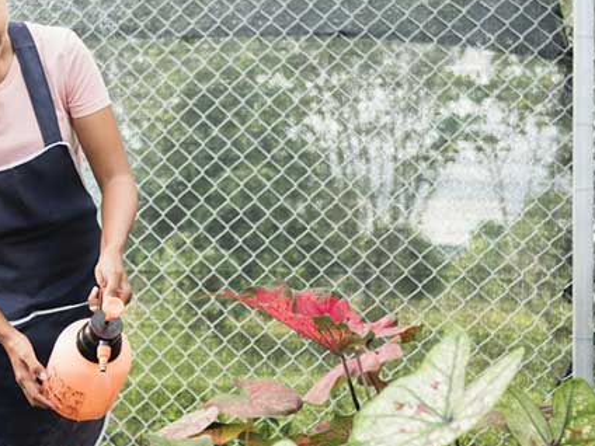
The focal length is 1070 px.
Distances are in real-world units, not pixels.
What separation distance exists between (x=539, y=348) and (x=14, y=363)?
1.36 metres

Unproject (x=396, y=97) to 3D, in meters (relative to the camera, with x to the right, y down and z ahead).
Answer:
(0.26, -0.33, 2.85)

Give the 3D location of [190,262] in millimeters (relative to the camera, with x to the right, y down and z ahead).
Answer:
(-301, 112, 2983)

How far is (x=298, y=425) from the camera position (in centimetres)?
286

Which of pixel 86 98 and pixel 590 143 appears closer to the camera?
pixel 86 98

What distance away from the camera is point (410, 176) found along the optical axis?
282 cm

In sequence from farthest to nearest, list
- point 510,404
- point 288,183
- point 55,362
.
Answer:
point 288,183
point 55,362
point 510,404

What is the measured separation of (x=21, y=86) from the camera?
198 centimetres

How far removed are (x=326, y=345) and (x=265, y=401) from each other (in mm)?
155

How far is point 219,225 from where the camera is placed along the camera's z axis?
118 inches

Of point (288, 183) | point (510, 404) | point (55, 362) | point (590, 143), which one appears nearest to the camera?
point (510, 404)

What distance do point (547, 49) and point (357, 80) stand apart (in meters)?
0.50

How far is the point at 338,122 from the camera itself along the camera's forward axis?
2.91m

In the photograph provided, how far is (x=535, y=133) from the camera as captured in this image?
2.74 metres

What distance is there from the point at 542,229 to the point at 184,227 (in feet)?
3.20

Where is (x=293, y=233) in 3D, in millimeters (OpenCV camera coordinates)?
(-10, 29, 2914)

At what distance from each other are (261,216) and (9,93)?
3.66ft

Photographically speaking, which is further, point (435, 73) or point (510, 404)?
point (435, 73)

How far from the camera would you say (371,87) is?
9.43 feet

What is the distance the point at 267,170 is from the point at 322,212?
0.20 m

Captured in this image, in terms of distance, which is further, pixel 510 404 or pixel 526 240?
pixel 526 240

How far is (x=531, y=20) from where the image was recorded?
2722 millimetres

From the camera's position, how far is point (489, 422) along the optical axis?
1.28m
